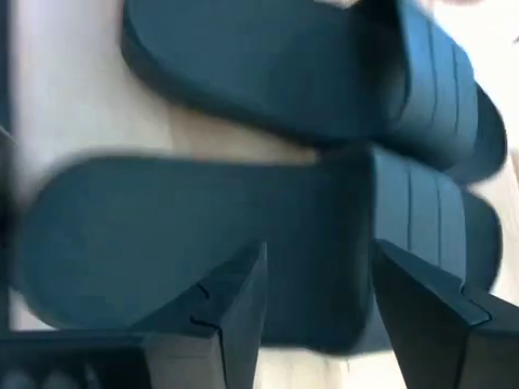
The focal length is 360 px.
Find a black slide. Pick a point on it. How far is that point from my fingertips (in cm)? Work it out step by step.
Where the fingertips would meet: pixel (328, 254), depth ≈ 10.9 cm
Black slide: pixel (134, 222), depth ≈ 13.7 cm
Ahead = object depth − fingertip depth = 13.7 − 10.9 = 2.8 cm
Right of the fingertips ≈ -7.2 cm
Down from the fingertips ≈ -0.8 cm
Distance = √(ahead² + right² + down²) = √(2.8² + (-7.2)² + (-0.8)²) = 7.8 cm
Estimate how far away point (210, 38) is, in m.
0.171
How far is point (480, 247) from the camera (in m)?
0.204
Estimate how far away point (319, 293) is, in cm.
14.7
